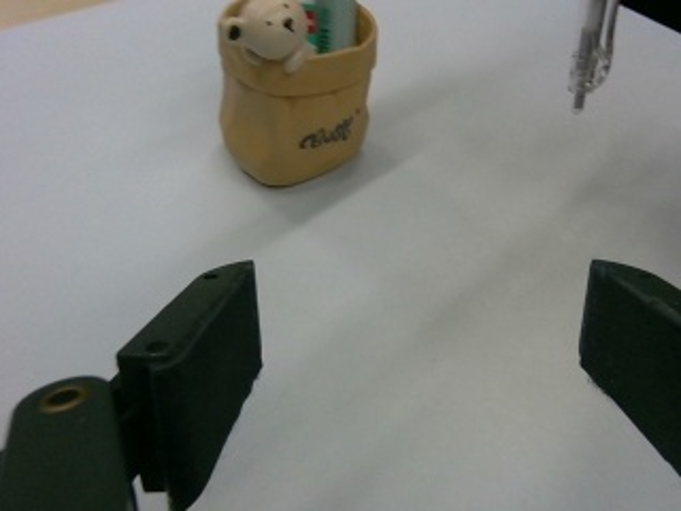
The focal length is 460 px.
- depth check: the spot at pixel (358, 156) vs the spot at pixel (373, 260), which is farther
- The spot at pixel (358, 156), I'd say.
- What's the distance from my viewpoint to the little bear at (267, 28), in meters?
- Roughly 0.185 m.
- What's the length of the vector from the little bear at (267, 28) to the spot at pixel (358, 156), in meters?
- approx 0.112 m
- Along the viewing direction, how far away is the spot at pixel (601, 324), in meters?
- It's about 0.089 m away.
